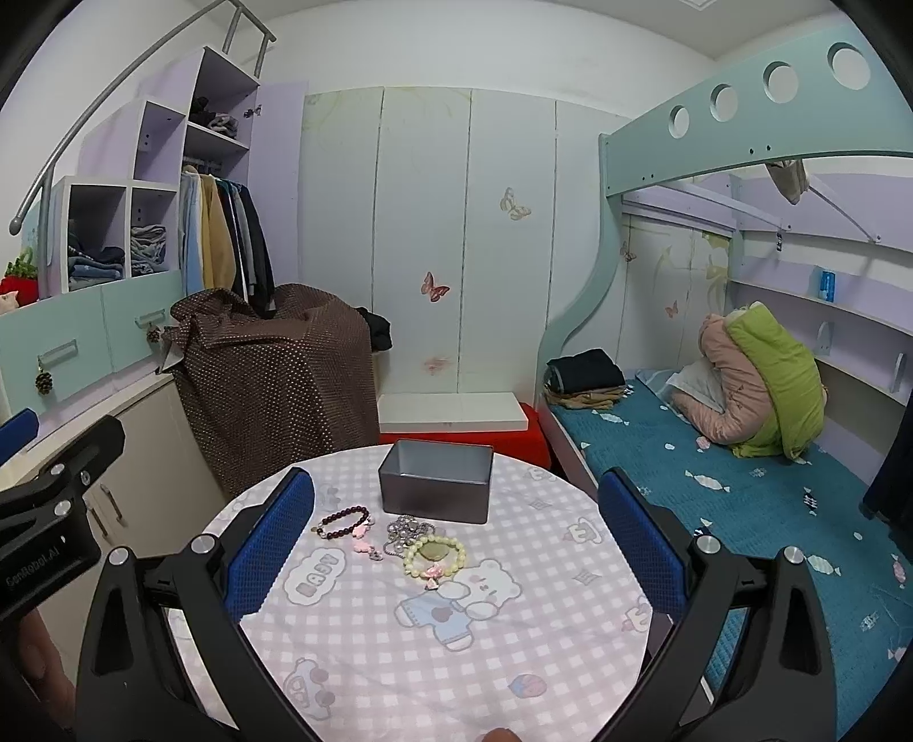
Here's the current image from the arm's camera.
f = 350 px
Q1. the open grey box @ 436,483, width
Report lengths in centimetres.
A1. ~14.0 centimetres

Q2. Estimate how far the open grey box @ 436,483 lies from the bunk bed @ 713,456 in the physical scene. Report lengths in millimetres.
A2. ~1120 millimetres

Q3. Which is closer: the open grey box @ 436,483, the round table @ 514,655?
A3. the round table

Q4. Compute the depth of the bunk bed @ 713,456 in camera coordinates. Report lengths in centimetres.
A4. ~99.1 centimetres

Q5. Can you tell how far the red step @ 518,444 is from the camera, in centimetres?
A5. ~137.1 centimetres

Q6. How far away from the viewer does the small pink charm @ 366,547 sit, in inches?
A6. ~14.9 inches

